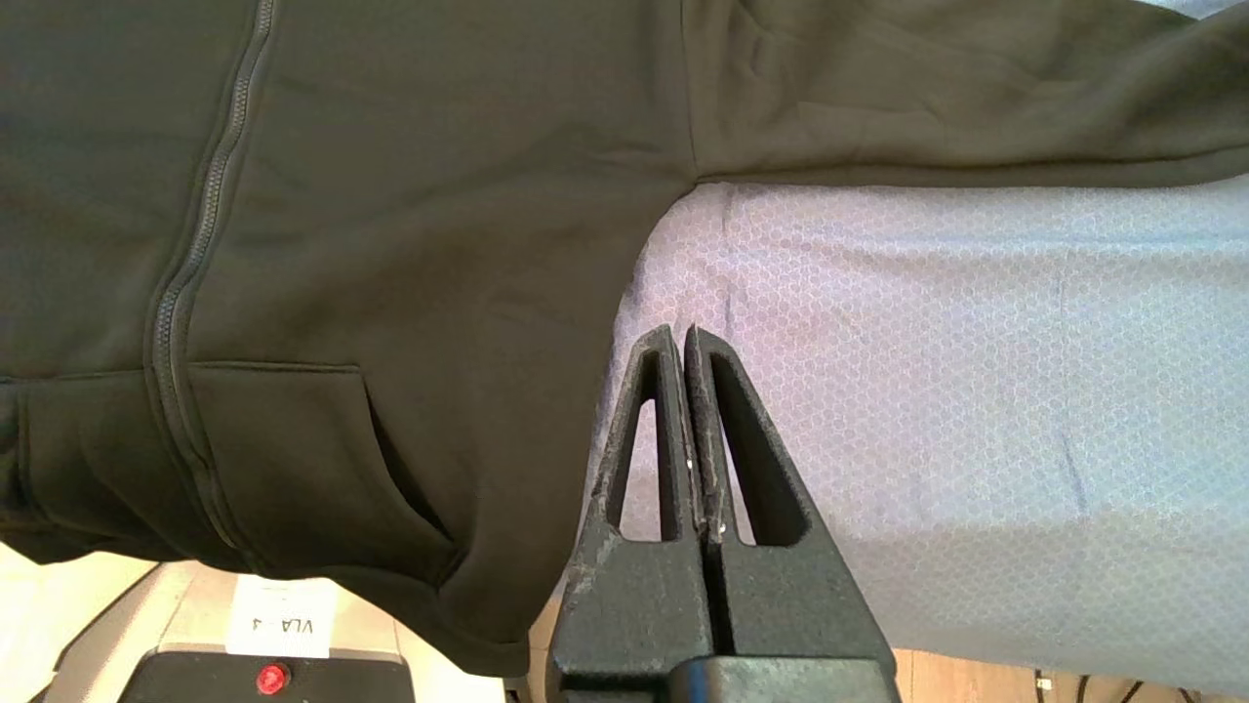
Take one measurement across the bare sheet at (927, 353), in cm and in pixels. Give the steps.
Physical size: about 24.6 cm
Edge pixels: (927, 191), (927, 648)
Size in pixels = 648 - 191 = 457 px
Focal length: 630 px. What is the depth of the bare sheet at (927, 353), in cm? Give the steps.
Depth = focal length * physical size / size in pixels = 630 * 24.6 / 457 = 33.9 cm
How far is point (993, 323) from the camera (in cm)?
32.8
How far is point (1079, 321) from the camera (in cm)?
32.5
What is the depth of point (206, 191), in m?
0.342
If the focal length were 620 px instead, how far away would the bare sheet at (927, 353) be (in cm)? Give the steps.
Depth = focal length * physical size / size in pixels = 620 * 24.6 / 457 = 33.4 cm
